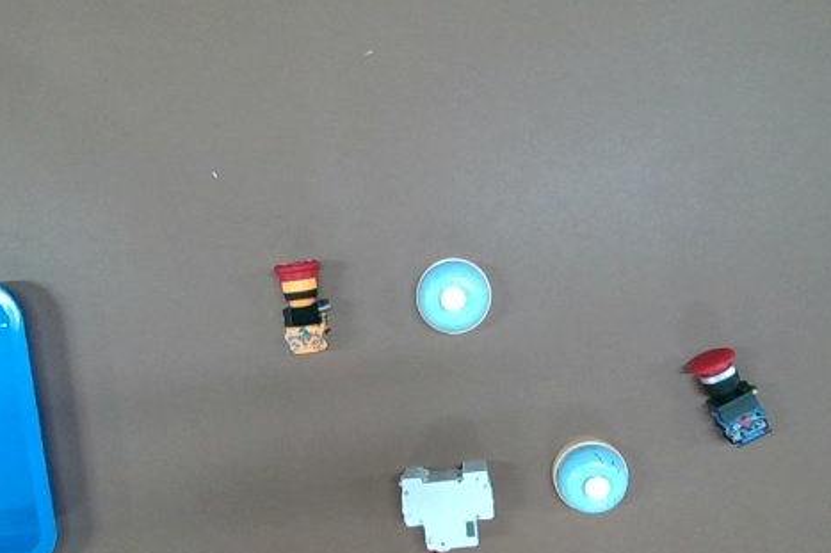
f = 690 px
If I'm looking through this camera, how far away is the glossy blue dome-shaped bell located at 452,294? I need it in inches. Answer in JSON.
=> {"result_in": 21.8}
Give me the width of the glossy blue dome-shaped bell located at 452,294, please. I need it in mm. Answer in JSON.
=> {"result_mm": 60}
